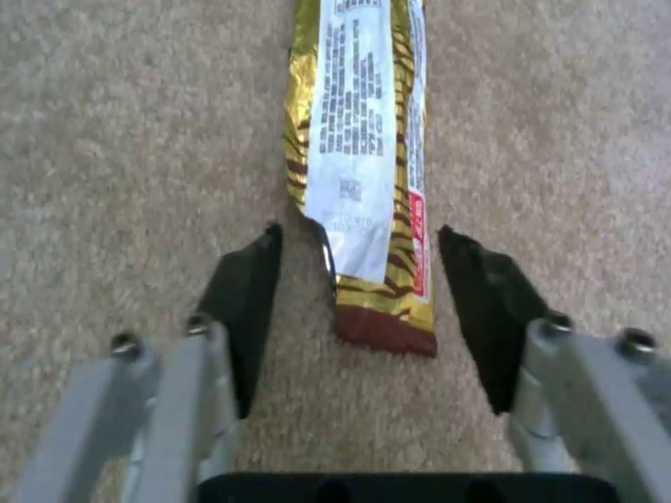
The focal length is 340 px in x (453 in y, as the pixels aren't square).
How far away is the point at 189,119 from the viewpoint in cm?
13.2

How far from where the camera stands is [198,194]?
126 mm

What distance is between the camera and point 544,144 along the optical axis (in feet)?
0.618

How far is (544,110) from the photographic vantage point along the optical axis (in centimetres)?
19.5

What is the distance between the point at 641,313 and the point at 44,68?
0.923ft

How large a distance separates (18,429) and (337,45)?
5.82 inches

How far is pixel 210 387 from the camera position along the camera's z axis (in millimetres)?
72

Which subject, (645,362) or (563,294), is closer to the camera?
(645,362)

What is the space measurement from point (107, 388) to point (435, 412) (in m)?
0.111

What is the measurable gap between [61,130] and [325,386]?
11.5cm

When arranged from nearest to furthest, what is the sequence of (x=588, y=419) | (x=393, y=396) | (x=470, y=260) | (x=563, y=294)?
(x=588, y=419)
(x=470, y=260)
(x=393, y=396)
(x=563, y=294)

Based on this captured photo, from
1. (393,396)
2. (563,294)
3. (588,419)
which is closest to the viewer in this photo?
(588,419)

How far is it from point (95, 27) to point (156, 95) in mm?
30

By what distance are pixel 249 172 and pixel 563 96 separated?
0.191m

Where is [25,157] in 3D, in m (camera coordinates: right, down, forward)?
(-0.103, -0.024, 0.113)

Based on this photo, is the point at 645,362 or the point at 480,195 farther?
the point at 480,195

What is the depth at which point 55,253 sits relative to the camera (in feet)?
0.357

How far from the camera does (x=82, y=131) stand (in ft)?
0.393

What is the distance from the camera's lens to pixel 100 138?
0.397ft

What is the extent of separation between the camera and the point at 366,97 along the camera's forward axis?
140 mm

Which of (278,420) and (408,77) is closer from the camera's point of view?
(278,420)

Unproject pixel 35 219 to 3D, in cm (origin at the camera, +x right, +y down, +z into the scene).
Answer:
(-9.7, -0.9, 10.9)

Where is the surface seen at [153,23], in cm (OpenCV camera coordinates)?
(-7.4, -7.1, 13.7)
